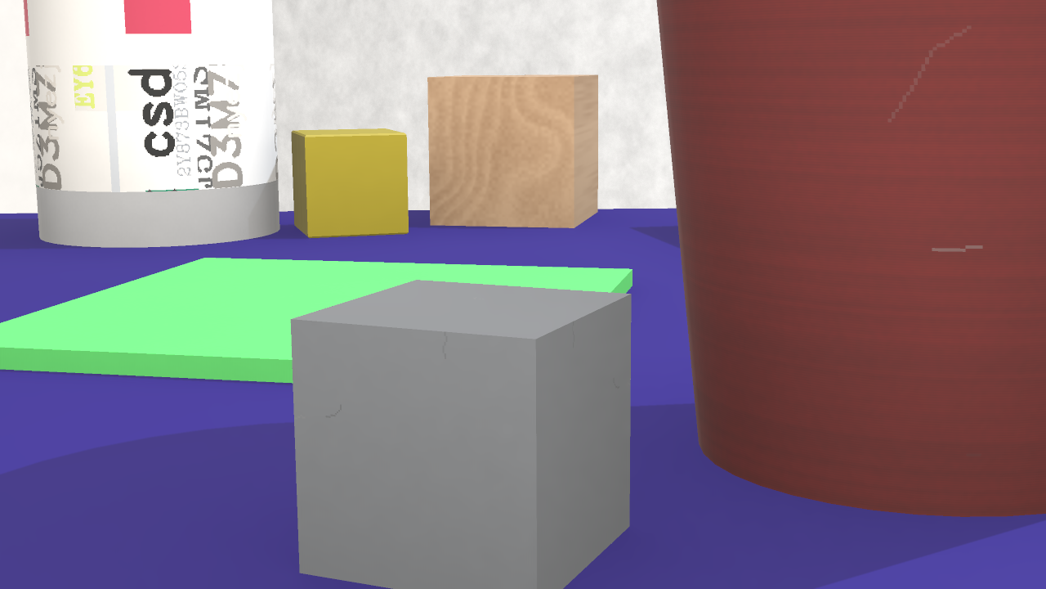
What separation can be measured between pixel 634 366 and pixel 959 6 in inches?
3.93

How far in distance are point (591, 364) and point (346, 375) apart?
0.077ft

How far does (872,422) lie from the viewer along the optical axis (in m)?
0.149

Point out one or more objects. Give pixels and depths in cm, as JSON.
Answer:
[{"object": "block", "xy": [350, 182], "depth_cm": 38.7}]

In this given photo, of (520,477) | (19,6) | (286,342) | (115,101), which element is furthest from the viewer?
(19,6)

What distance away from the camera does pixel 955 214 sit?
140 millimetres

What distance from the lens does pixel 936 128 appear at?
138 millimetres

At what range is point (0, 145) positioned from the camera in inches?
122.99

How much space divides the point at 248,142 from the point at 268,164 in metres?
0.012

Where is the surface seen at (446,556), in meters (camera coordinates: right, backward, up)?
(-0.007, -0.127, -0.024)

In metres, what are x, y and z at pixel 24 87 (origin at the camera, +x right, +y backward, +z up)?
(-1.149, -3.160, 0.478)

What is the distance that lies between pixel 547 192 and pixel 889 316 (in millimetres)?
265

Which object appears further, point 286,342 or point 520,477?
point 286,342

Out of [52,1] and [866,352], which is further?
[52,1]

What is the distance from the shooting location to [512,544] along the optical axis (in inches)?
4.88

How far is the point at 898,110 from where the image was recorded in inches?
5.48

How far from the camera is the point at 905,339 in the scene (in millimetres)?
145

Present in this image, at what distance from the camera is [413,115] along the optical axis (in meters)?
3.277
